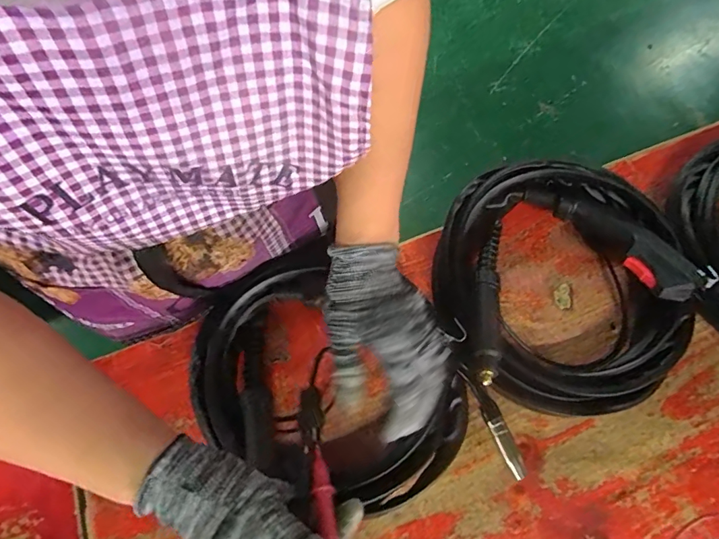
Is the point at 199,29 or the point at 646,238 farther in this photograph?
the point at 646,238

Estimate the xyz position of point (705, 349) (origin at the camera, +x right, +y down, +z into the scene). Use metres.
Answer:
(0.378, 0.087, 0.469)

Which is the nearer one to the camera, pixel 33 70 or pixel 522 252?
pixel 33 70

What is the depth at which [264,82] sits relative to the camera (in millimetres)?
233

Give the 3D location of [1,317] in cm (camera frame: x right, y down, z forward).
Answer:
(-21.3, 2.9, 29.4)

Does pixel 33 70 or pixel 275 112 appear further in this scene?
pixel 275 112

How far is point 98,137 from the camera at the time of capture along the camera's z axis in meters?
0.226

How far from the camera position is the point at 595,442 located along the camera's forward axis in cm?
45.3

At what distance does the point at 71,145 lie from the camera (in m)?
0.231

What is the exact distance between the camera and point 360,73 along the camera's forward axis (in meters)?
0.220

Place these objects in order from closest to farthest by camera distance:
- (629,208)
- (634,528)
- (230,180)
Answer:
(230,180)
(634,528)
(629,208)

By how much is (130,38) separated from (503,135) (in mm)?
1355

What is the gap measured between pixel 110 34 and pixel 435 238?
39.7cm

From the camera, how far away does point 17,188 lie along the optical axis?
232mm

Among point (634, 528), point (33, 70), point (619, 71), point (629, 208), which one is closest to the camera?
point (33, 70)

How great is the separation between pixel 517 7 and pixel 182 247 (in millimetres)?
1667

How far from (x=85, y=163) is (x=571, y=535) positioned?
49.7cm

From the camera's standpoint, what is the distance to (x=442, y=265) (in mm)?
473

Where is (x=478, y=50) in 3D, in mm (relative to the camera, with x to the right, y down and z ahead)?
(436, -799, 1643)

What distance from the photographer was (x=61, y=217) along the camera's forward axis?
0.848 ft

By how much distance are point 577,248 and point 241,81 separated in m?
0.426

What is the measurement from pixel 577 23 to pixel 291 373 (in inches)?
66.20

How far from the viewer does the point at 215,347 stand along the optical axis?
0.485 metres
